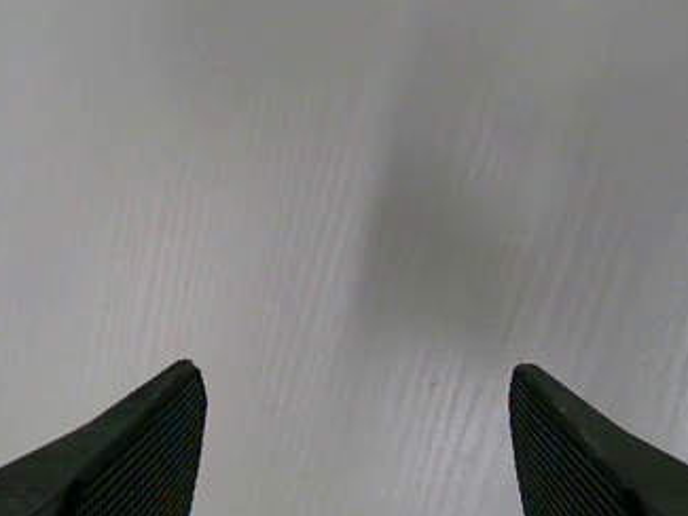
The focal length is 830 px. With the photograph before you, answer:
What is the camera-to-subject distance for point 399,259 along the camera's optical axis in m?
0.249

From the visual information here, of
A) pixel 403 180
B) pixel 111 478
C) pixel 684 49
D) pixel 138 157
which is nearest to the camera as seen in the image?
pixel 111 478

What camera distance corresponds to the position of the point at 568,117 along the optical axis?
0.231m

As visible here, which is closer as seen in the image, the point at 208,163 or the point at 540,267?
the point at 540,267

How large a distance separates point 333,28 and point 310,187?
4.7 centimetres

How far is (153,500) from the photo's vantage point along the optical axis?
0.370 ft

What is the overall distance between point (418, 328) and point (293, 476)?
0.065 metres

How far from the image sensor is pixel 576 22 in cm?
22.8

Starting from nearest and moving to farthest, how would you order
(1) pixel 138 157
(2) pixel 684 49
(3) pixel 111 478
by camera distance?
(3) pixel 111 478, (2) pixel 684 49, (1) pixel 138 157

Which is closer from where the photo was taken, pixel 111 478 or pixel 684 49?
pixel 111 478

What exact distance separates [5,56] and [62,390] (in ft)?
0.369

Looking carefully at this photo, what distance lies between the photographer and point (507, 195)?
9.39 inches

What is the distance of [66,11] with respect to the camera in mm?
266

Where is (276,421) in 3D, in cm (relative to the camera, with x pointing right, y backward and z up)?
(-2.2, -26.6, -5.3)

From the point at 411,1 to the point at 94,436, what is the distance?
171 millimetres

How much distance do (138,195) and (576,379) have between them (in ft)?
0.484

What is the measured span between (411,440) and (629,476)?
16.8cm

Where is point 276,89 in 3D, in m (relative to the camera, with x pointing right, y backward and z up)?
(-0.020, -0.252, 0.051)

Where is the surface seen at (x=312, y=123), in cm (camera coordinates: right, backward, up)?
(-0.9, -25.0, 4.0)

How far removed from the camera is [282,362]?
262 millimetres

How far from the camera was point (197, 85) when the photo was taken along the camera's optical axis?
0.258 metres

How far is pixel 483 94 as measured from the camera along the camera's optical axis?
237mm

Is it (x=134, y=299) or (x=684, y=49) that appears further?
(x=134, y=299)
